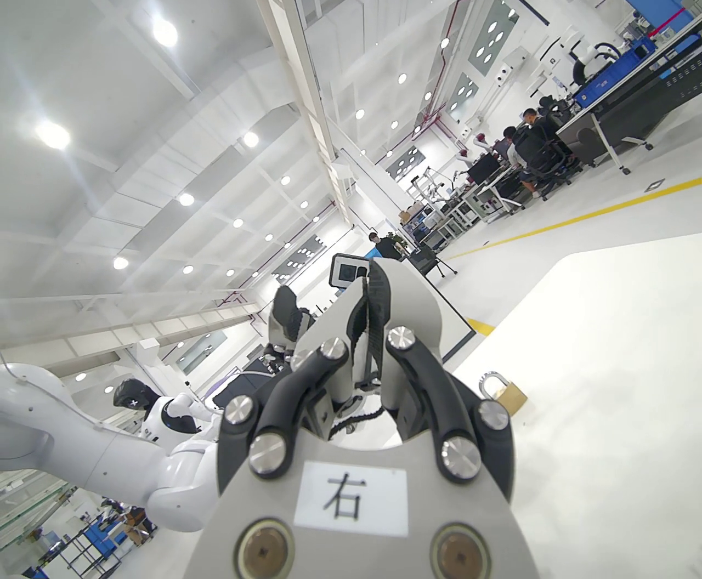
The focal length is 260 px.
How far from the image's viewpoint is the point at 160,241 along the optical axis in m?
3.531

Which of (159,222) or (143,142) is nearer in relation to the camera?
(143,142)

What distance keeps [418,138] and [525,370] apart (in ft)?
23.162

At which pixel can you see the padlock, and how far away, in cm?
[502, 390], 35.1 cm

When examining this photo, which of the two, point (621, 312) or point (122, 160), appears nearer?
point (621, 312)

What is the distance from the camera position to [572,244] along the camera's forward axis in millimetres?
2151

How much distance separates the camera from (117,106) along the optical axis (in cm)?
201.8

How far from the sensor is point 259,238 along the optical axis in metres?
5.461

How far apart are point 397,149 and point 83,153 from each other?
588.5 centimetres

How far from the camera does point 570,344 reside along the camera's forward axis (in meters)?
0.361

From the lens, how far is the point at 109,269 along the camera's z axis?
3.212 metres

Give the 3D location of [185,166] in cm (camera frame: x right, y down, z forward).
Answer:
(-190.7, -123.4, 277.3)

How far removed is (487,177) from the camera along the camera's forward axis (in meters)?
4.435

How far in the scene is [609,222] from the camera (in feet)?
6.375

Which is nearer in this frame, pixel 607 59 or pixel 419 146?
pixel 607 59

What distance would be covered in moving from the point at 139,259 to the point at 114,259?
339mm

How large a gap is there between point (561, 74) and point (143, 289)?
642.9 centimetres

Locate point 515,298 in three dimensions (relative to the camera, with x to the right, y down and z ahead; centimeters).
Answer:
(132.9, 16.6, 220.8)
